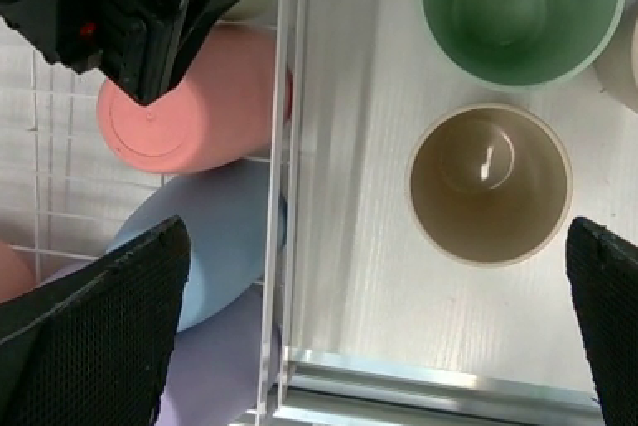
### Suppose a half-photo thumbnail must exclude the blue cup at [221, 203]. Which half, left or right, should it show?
Right.

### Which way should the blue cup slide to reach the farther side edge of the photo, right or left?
Right.

